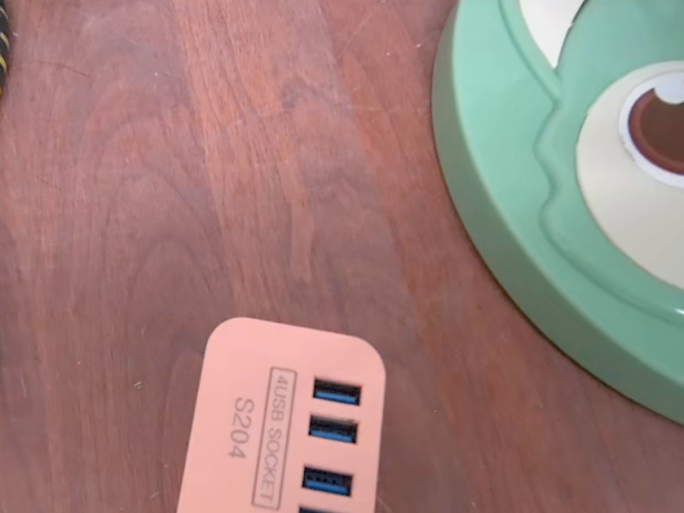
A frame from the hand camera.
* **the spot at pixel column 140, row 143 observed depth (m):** 0.208
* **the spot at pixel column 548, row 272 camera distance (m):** 0.188
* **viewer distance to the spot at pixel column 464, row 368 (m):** 0.194
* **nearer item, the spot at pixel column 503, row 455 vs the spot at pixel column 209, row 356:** spot at pixel column 209, row 356
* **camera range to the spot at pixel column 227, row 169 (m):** 0.210
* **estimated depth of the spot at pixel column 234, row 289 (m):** 0.191
